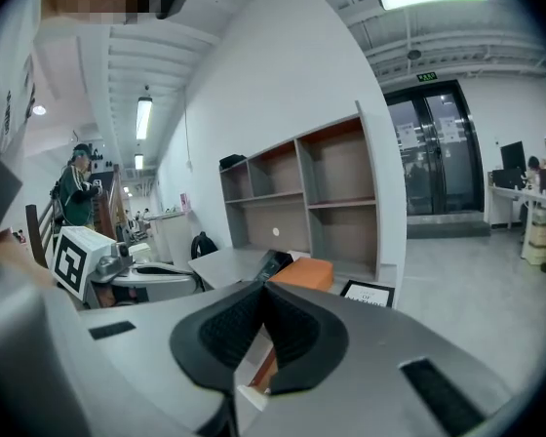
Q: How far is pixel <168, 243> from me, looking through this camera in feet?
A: Depth: 4.8 ft.
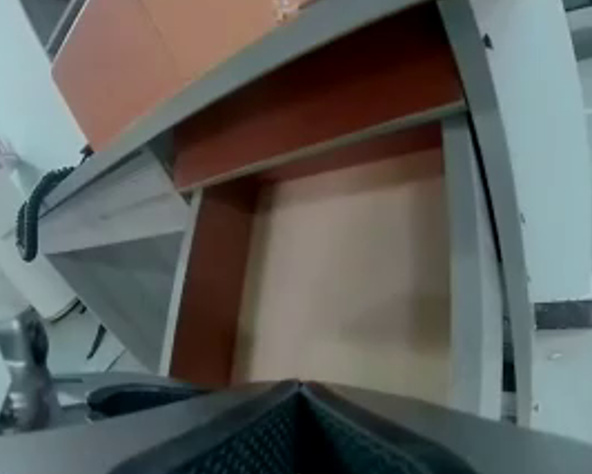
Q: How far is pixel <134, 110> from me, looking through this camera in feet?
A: Depth: 0.6 ft.
